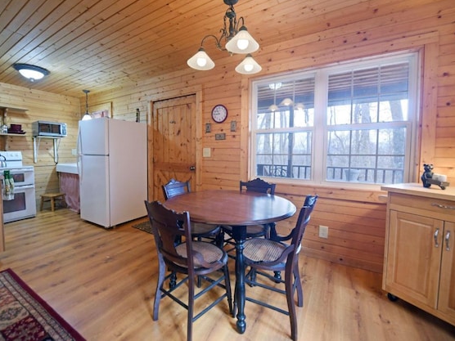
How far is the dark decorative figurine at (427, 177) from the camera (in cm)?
168.0
